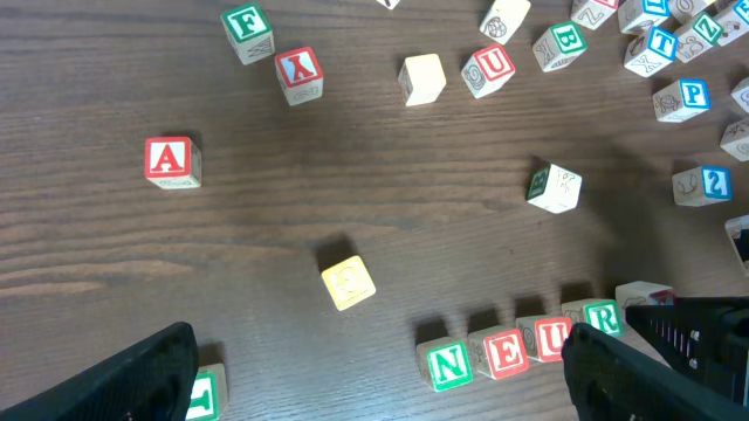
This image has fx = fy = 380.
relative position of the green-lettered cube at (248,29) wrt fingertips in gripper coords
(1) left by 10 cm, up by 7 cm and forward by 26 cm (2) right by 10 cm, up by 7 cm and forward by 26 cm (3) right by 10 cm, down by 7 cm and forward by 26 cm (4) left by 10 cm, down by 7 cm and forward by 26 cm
1
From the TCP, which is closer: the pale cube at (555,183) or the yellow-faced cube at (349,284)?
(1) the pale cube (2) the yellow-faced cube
2
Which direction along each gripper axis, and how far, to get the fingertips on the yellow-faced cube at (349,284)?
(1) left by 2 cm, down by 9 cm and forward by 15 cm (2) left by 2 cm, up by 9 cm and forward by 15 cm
1
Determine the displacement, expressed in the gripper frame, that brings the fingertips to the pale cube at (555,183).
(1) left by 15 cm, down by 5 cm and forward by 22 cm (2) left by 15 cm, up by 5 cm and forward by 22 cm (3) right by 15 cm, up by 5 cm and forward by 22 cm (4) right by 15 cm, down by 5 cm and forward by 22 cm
4
